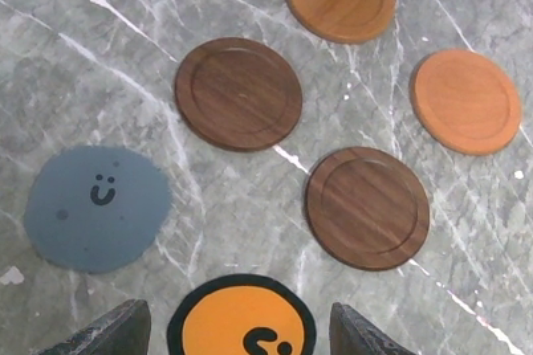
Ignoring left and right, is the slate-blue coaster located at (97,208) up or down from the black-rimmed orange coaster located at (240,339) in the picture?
up
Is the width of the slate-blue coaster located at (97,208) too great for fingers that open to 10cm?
no
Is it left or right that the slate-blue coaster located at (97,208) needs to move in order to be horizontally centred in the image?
right
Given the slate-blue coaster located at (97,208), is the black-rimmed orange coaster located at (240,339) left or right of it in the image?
right
